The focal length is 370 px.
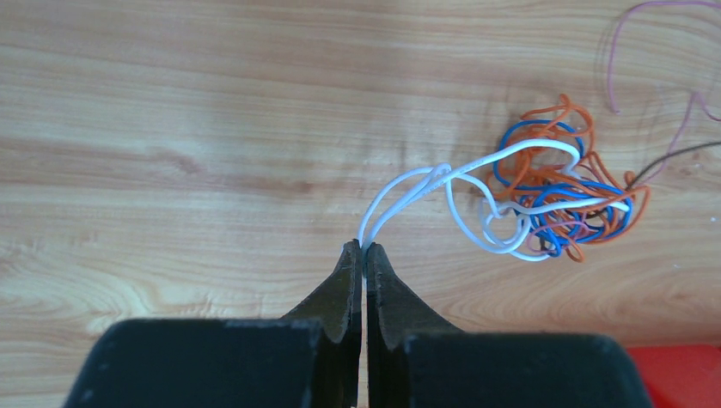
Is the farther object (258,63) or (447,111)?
(447,111)

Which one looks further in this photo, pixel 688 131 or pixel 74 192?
pixel 688 131

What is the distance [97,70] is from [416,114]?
140mm

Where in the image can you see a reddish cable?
[612, 59]

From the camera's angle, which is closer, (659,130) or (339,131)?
(339,131)

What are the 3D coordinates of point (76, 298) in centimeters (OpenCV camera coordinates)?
(-14.3, 4.8, 18.8)

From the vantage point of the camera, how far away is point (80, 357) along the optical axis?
0.200 m

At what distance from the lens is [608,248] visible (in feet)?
0.801

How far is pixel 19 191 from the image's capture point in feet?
0.543

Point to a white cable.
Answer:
(410,191)

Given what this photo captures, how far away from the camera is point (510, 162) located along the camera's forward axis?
7.91 inches

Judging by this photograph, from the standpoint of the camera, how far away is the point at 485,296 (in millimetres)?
239

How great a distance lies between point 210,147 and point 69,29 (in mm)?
67

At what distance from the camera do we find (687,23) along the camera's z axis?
195 millimetres

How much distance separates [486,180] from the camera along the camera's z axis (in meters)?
0.204

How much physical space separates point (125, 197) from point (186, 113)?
5.0 cm

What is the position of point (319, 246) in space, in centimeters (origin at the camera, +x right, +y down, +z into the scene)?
(-2.2, 2.3, 20.3)

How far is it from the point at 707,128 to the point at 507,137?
13.8 centimetres

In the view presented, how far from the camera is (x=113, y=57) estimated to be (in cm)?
15.4
